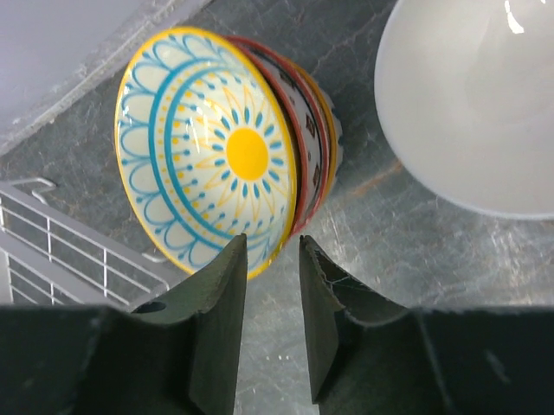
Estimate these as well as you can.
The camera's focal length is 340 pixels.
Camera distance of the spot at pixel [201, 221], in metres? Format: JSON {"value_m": 0.207}
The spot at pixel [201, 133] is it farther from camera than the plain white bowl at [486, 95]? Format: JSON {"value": true}
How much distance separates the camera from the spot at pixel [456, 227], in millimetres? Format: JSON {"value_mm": 209}
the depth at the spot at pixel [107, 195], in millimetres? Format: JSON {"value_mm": 355}
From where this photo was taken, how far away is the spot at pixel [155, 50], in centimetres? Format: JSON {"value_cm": 16.0}
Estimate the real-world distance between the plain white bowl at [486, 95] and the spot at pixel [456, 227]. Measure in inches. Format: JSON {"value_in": 3.2}
